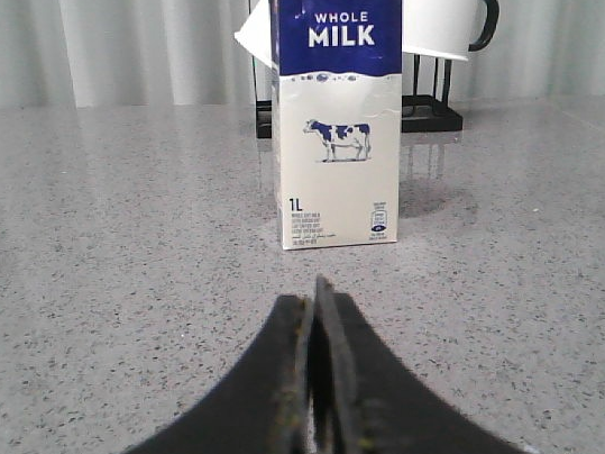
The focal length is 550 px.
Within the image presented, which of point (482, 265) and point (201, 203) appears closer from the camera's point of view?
point (482, 265)

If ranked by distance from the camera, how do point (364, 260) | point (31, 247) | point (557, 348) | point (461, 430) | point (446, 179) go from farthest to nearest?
point (446, 179) → point (31, 247) → point (364, 260) → point (557, 348) → point (461, 430)

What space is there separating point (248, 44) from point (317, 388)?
48.1 cm

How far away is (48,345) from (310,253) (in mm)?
154

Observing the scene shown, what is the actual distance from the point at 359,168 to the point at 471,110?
43.5 centimetres

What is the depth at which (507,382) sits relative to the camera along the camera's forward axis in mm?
237

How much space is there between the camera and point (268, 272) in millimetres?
327

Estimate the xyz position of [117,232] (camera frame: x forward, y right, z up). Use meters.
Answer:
(0.385, -0.128, -0.003)

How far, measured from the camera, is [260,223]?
0.39 m

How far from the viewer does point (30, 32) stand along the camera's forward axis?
0.74m

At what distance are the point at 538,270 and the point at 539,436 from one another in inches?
5.26

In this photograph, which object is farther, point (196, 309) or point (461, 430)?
point (196, 309)

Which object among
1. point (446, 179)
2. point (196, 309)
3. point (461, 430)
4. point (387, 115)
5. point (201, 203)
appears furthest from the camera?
point (446, 179)

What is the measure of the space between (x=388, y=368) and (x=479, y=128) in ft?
1.91

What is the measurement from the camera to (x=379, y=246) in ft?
1.16

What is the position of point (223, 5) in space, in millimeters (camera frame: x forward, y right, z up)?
(735, -106, 299)

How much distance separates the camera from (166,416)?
0.22 meters

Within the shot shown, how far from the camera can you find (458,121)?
24.03 inches

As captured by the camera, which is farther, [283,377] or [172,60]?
[172,60]

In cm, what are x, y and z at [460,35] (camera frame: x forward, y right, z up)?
(54.1, 15.8, 19.1)

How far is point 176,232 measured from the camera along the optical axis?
0.38m

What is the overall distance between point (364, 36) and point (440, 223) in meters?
0.15

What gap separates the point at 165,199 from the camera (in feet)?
1.44
